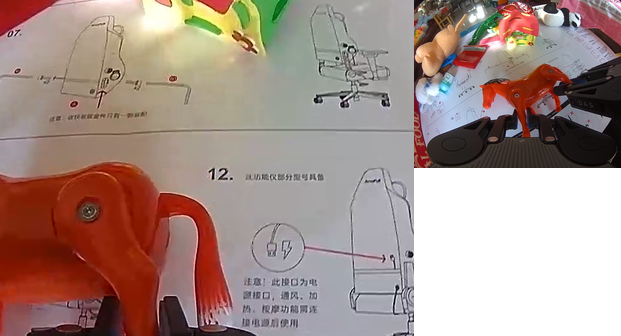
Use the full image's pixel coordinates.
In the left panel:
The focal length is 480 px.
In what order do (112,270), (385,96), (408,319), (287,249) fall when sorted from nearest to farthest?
1. (112,270)
2. (408,319)
3. (287,249)
4. (385,96)

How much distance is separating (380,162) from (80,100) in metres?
0.151

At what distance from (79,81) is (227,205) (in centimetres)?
11.0

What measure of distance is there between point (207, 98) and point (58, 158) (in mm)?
78

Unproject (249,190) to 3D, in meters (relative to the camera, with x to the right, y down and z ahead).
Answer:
(0.018, 0.010, 0.206)

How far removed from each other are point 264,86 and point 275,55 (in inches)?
0.88

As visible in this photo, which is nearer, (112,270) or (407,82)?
(112,270)

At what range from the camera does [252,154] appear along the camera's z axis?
0.216m

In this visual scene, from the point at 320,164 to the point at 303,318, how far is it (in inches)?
2.70

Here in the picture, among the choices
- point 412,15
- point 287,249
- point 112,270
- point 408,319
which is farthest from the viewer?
point 412,15

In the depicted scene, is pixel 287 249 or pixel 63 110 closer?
pixel 287 249

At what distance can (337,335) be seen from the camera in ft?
0.557

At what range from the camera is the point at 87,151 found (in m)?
0.227

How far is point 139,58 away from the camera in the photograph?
255 mm

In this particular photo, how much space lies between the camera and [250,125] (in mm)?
224

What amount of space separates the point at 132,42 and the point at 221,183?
0.105 m

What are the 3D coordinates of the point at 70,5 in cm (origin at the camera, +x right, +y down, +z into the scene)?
(-8.5, -10.6, 29.0)

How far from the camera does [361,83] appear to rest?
0.757ft

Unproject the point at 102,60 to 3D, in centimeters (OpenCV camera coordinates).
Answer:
(-5.6, -6.0, 25.8)

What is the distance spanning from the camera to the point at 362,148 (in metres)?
0.211

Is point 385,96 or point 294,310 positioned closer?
point 294,310

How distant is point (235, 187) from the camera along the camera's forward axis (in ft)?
0.681

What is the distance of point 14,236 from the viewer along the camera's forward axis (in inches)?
5.24
